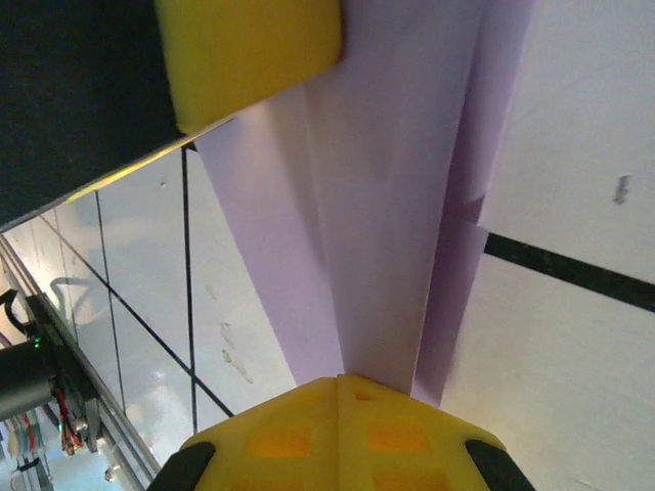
How far back from the lens is point <154, 38> (cm)?
Answer:
6cm.
How far off is point <404, 226> from whoever took this picture (cm)?
Answer:
8cm.
Give me the range from the camera to point <271, 343>. I need it in cm.
Answer:
13cm.
How far does the camera sit from point <511, 105> (cm)?
Answer:
6cm.
Using depth, how far is point <542, 435> from point <440, 166> (cm)?
Answer:
5cm.
Can you tell how far point <542, 435> is from the camera (cm)?
Answer:
7cm.
Point <366, 243> is how far from the camera (cm)?
Answer:
9cm.
